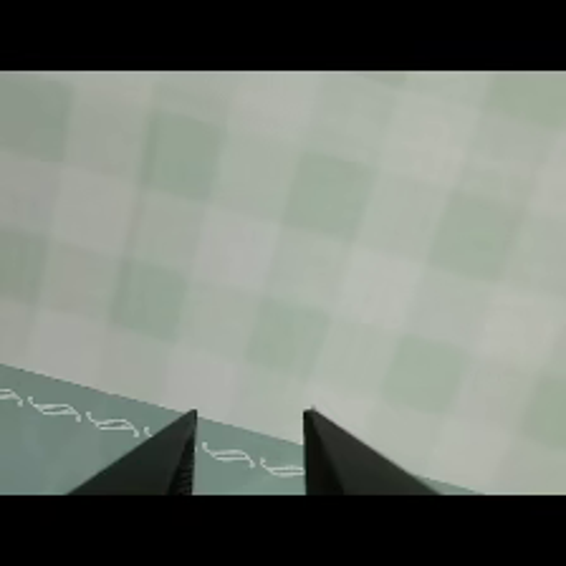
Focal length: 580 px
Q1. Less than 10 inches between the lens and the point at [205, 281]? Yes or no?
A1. no

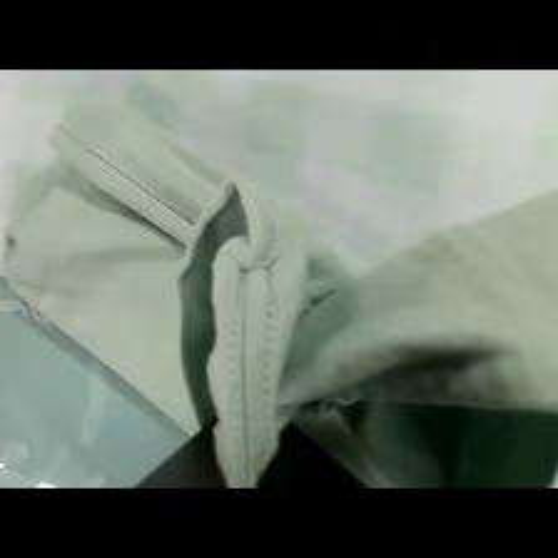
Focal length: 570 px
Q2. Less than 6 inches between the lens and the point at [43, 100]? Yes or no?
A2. no

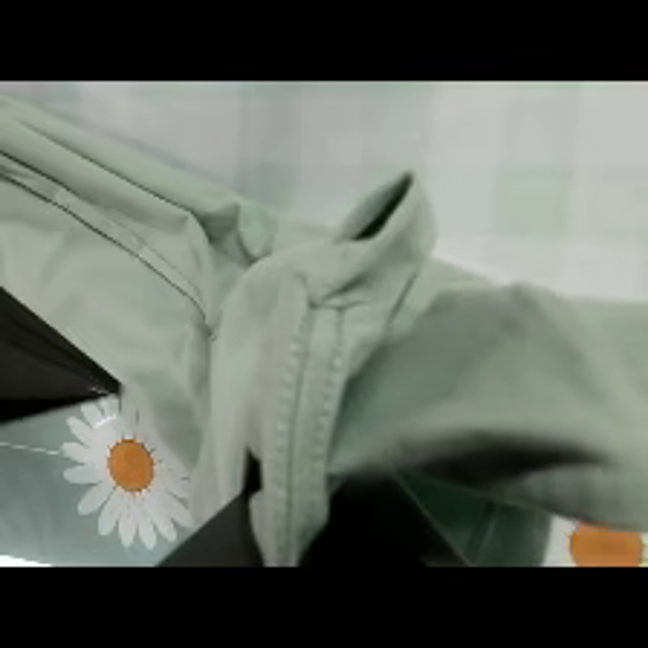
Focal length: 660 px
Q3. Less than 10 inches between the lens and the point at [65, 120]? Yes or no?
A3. no

